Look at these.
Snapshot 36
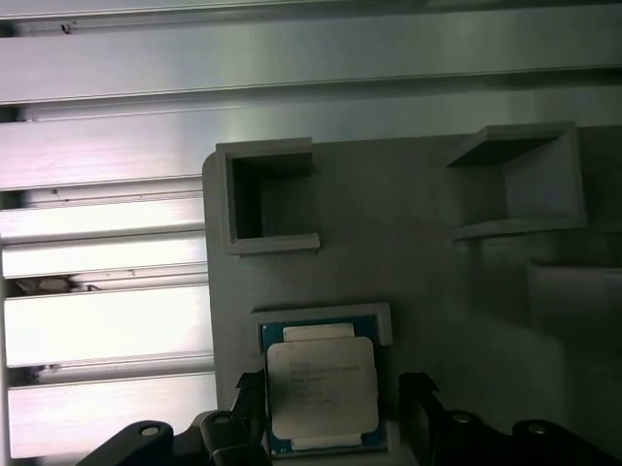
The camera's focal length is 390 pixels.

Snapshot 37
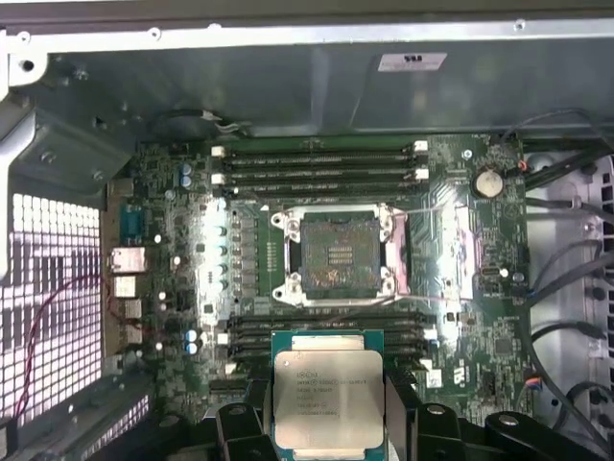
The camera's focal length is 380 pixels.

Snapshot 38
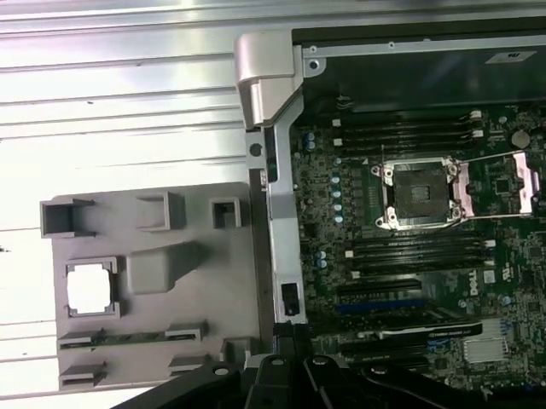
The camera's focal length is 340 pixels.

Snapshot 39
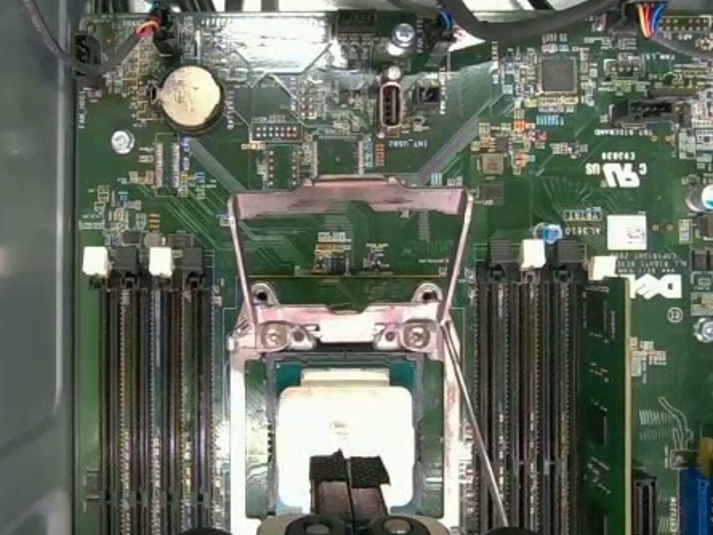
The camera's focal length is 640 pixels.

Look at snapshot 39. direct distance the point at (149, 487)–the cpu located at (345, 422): 0.070 metres
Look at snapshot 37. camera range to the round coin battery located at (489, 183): 0.285 metres
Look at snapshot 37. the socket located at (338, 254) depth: 0.286 metres
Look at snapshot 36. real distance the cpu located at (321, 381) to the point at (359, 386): 0.015 metres
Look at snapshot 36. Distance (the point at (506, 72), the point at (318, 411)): 0.175 metres
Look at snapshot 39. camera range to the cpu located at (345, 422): 0.208 metres
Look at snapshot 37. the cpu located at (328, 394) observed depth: 0.143 metres
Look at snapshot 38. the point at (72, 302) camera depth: 0.346 metres
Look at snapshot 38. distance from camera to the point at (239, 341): 0.357 metres
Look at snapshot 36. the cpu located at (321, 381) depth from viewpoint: 0.152 metres
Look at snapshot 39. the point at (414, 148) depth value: 0.216 metres
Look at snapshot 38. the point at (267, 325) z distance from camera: 0.358 metres
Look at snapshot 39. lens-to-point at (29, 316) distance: 0.183 metres
